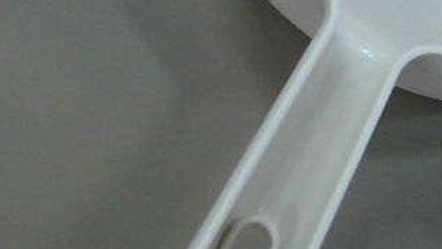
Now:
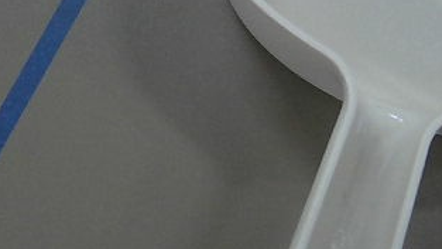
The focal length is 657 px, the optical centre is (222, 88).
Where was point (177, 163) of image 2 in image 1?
[136, 69]
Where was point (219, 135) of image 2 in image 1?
[184, 49]
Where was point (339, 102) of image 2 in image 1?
[307, 40]
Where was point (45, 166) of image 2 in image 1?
out of view
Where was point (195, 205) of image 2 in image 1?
[148, 114]
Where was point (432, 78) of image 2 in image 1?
[400, 33]
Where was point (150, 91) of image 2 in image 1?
out of view
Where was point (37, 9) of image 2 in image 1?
out of view
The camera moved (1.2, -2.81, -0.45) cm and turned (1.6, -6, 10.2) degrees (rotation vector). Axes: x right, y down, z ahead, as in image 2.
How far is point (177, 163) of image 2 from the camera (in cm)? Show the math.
Same point in image 1: (136, 69)
Lens distortion: small
Corrected for the turn = (136, 69) rotated by (-1.6, 6, -10.2) degrees = (205, 97)
Shift in y = 97 - 163 = -66 px
Pixels from centre = 97 - 88 = 9 px
Depth = (focal length * move down - pixels from centre * move ahead) / shift = (657 * (-2.81) - 9 * (-0.45)) / (-66) = (-1846.17 - (-4.05)) / (-66) = -1842.12 / (-66) = 27.9 cm
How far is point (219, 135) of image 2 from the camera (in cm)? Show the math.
Same point in image 1: (184, 49)
Lens distortion: small
Corrected for the turn = (184, 49) rotated by (-1.6, 6, -10.2) degrees = (248, 69)
Shift in y = 69 - 135 = -66 px
Pixels from centre = 69 - 88 = -19 px
Depth = (focal length * move down - pixels from centre * move ahead) / shift = (657 * (-2.81) - (-19) * (-0.45)) / (-66) = (-1846.17 - 8.55) / (-66) = -1854.72 / (-66) = 28.1 cm
